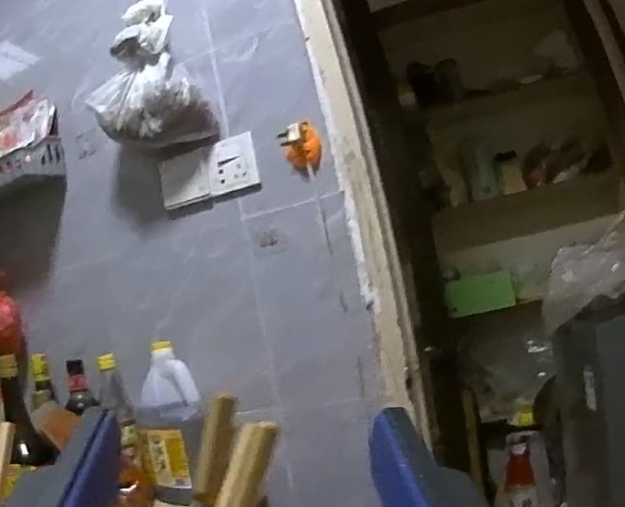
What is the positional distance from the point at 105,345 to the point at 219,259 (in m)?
0.274

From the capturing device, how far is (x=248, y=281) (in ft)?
2.831

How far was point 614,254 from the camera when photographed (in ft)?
3.782

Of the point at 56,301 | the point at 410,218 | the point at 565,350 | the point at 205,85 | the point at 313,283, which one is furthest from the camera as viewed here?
the point at 410,218

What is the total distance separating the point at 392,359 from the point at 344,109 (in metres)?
0.379

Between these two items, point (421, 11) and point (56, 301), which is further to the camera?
point (421, 11)

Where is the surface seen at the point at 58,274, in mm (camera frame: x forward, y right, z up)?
(982, -475, -38)

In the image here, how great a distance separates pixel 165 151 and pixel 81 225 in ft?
0.728

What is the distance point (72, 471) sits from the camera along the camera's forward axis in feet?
0.295

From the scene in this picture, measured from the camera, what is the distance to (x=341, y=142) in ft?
2.747

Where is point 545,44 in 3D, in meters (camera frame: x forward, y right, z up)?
(1.942, 0.918, 0.803)

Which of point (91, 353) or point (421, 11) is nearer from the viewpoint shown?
point (91, 353)

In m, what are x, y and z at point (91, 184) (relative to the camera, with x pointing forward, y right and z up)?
(0.966, -0.400, 0.128)

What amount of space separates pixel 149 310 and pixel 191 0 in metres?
0.558

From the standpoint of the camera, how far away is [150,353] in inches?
35.73

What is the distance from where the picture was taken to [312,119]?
2.779ft

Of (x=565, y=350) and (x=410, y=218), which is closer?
(x=565, y=350)

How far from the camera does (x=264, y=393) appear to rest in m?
0.845

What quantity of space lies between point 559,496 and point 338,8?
1505 millimetres

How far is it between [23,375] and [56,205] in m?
0.346

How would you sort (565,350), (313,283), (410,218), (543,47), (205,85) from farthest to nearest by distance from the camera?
(543,47) → (410,218) → (565,350) → (205,85) → (313,283)

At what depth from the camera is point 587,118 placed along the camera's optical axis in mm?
1911

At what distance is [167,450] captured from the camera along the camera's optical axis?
0.779 metres
